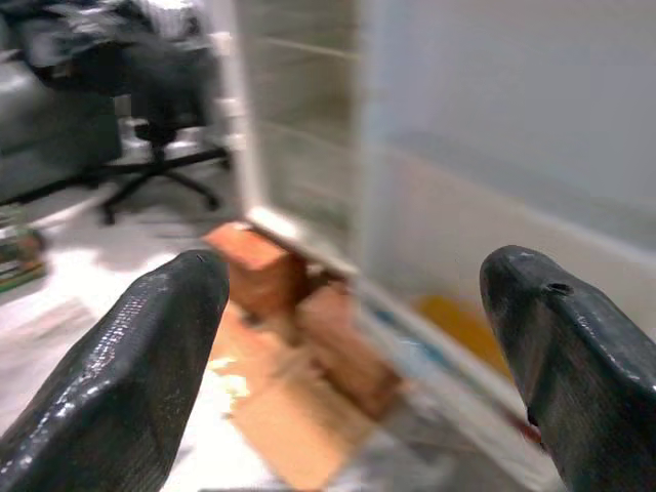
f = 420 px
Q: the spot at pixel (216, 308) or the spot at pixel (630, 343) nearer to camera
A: the spot at pixel (630, 343)
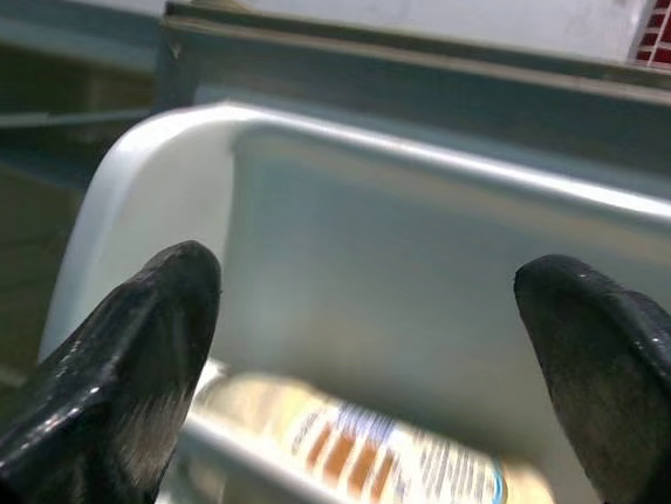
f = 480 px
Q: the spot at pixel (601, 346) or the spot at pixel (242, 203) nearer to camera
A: the spot at pixel (601, 346)
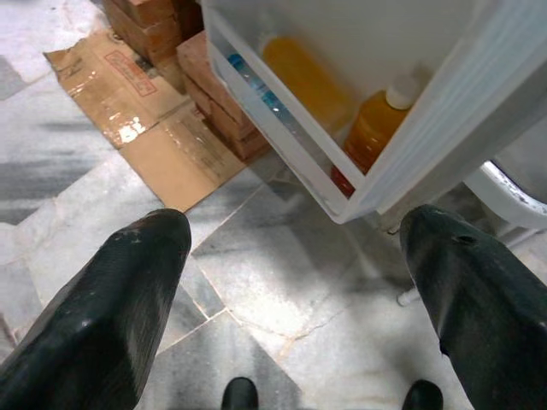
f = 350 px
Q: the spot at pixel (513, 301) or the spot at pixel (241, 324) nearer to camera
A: the spot at pixel (513, 301)
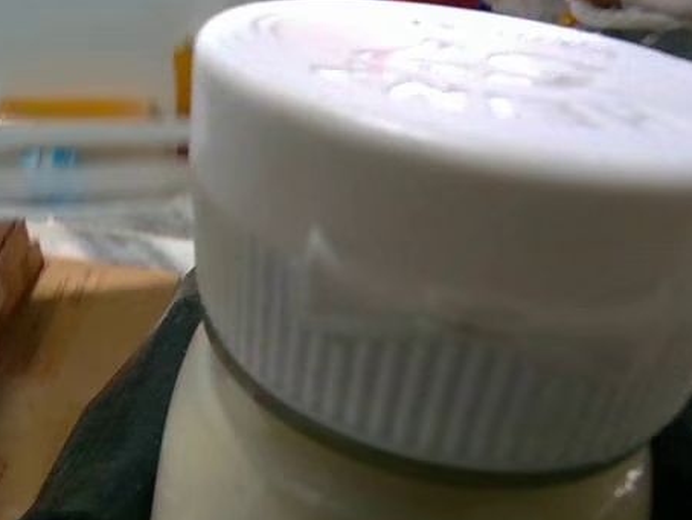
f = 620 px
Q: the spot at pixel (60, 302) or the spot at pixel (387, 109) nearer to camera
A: the spot at pixel (387, 109)
